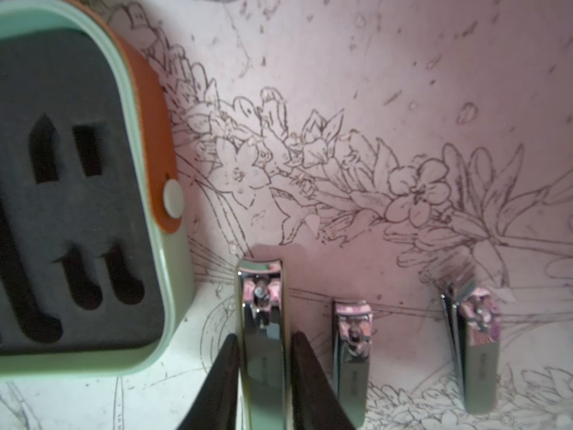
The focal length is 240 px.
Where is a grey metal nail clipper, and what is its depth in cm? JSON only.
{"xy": [470, 306], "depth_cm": 7.8}
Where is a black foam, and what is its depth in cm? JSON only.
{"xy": [30, 172], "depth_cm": 7.5}
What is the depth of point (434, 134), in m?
0.078
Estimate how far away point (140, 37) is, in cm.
7.8
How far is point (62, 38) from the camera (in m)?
0.067
